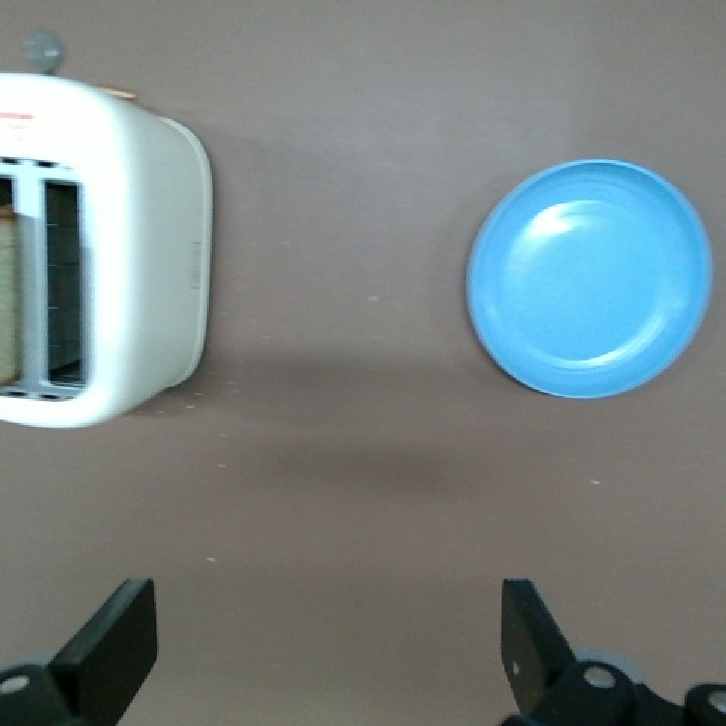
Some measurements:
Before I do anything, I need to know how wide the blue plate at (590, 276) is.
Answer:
~20.2 centimetres.
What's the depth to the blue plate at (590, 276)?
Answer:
~50.2 centimetres.
